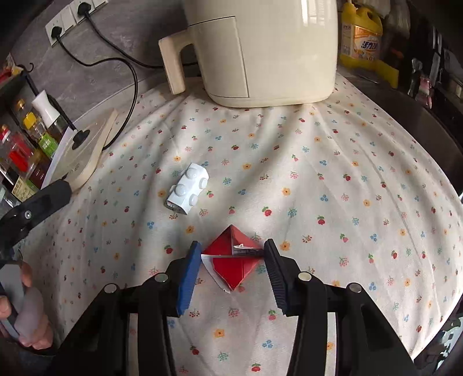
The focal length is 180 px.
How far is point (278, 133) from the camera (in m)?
0.18
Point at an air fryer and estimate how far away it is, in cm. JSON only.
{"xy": [260, 49], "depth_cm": 14.1}
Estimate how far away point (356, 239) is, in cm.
11.4
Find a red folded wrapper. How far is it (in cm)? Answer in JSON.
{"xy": [231, 257], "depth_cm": 11.8}
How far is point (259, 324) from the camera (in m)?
0.10
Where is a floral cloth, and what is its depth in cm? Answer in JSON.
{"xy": [333, 162], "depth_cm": 15.5}
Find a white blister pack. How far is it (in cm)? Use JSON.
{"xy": [188, 191], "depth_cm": 14.0}
